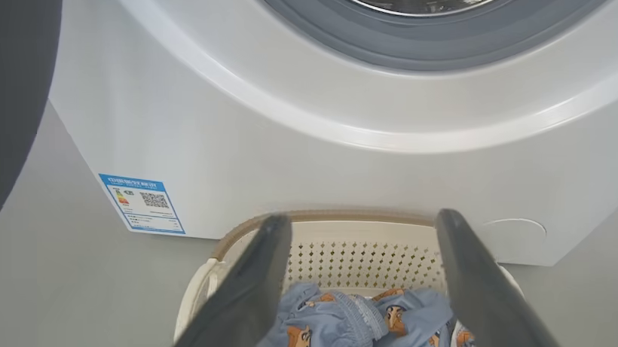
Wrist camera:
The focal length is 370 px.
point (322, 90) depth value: 0.32m
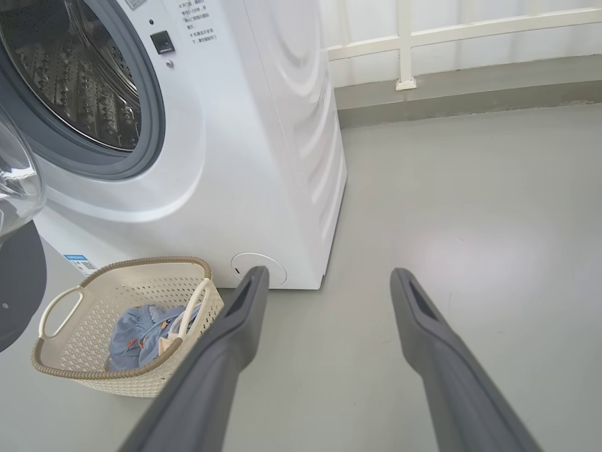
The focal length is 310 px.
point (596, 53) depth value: 0.97m
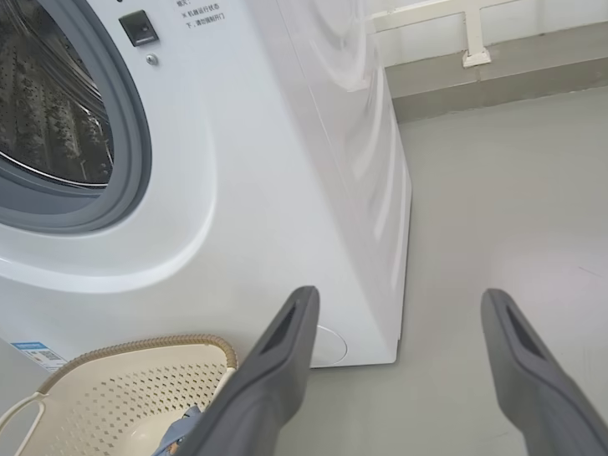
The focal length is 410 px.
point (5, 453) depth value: 0.54m
